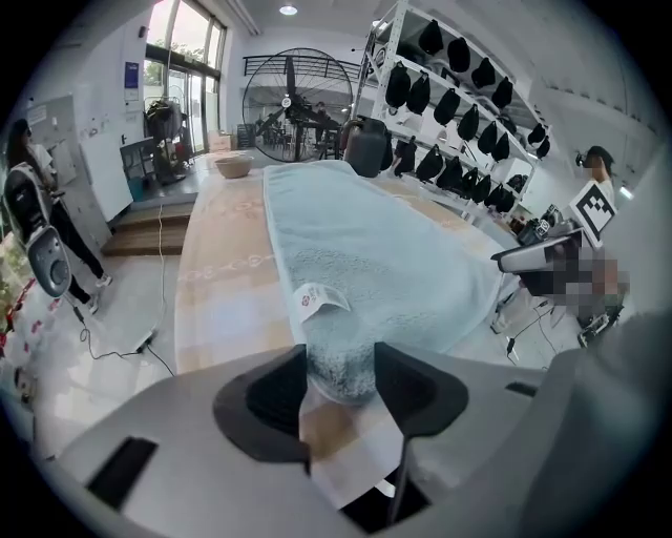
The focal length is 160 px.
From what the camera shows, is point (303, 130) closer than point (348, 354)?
No

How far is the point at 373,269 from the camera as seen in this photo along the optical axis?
0.177m

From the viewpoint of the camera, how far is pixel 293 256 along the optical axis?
0.172 meters

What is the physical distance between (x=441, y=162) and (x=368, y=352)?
1282 mm

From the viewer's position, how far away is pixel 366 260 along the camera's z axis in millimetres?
187

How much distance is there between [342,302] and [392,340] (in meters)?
0.055

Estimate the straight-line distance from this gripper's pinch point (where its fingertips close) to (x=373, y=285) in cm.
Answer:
6.6

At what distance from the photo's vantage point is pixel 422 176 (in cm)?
99.0

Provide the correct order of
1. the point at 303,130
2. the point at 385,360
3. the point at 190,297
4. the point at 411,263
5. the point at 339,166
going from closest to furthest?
the point at 385,360, the point at 190,297, the point at 411,263, the point at 339,166, the point at 303,130

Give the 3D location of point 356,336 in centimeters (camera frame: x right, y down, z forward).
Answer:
(1.4, 5.3, 11.2)

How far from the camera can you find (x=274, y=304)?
134mm

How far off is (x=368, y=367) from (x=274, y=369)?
71 millimetres

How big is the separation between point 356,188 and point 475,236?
1.165 feet

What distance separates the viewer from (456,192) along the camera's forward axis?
3.654 feet

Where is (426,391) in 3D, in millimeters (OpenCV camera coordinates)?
(40, 56, 55)

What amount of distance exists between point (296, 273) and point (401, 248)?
15.1 cm

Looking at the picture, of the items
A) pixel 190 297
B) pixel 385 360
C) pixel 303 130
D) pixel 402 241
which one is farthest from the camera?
pixel 303 130

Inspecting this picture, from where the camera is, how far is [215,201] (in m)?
0.265

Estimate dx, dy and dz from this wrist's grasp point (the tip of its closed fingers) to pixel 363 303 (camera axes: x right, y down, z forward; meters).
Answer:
(0.015, -0.020, 0.029)

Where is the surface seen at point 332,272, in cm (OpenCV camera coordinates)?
(-0.6, 0.6, 16.3)

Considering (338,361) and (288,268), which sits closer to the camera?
(338,361)

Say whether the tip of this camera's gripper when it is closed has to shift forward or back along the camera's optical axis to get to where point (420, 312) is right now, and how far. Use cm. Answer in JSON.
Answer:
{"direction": "forward", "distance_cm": 2.7}

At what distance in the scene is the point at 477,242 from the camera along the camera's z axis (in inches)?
13.09

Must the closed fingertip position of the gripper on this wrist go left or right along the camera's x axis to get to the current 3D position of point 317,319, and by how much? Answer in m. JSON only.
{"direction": "left", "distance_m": 0.024}

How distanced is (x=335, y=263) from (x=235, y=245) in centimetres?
12.9

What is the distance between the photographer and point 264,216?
0.239m

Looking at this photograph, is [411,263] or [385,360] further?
[411,263]
